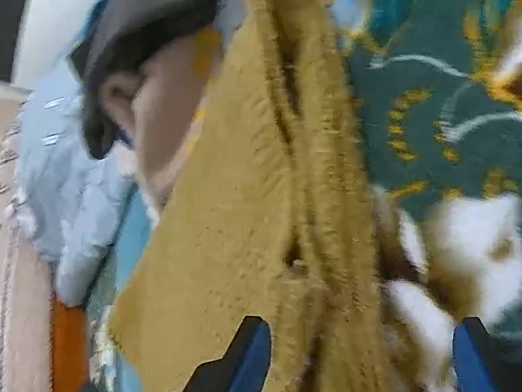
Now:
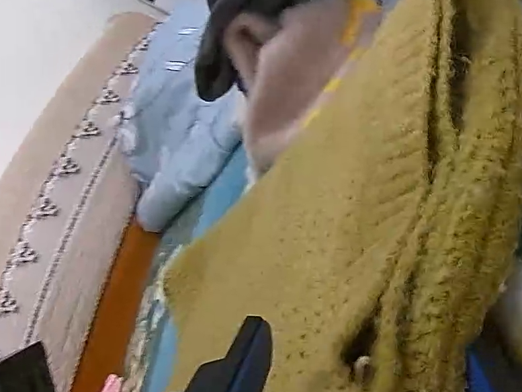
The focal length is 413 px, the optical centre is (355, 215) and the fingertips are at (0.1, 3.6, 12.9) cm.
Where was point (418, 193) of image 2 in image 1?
[287, 166]
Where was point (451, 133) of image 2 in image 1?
[295, 120]
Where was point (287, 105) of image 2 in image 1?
[168, 142]
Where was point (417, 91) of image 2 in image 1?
[264, 99]
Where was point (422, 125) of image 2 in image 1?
[274, 120]
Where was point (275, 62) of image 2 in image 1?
[149, 108]
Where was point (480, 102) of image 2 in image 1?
[309, 93]
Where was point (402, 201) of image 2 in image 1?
[278, 174]
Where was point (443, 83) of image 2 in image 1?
[280, 87]
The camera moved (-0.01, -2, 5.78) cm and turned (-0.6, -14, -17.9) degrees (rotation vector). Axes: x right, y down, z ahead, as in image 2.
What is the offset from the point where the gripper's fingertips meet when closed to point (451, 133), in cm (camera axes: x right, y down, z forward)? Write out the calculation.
In image 1: (295, 120)
Lens distortion: too large to triangulate
Depth by eye ≈ 11.5 cm
Right of the camera = (x − centre x) × depth / focal length = (451 − 355) × 11.5 / 413 = 2.7 cm
Down from the camera = (y − centre y) × depth / focal length = (133 − 215) × 11.5 / 413 = -2.3 cm
Offset = (right, down, depth) − fingertips = (2.7, -2.3, 11.5) − (0.1, 3.6, 12.9) = (2.6, -5.9, -1.4) cm
Would closing now pinch that exact spot? no
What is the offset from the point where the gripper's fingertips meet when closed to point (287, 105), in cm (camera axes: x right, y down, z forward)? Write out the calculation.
In image 1: (168, 142)
Lens distortion: too large to triangulate
Depth by eye ≈ 34.1 cm
Right of the camera ≈ -5.8 cm
Down from the camera ≈ -9.3 cm
Offset = (right, down, depth) − fingertips = (-5.8, -9.3, 34.1) − (0.1, 3.6, 12.9) = (-5.9, -12.9, 21.2) cm
Would closing now pinch that exact spot? no
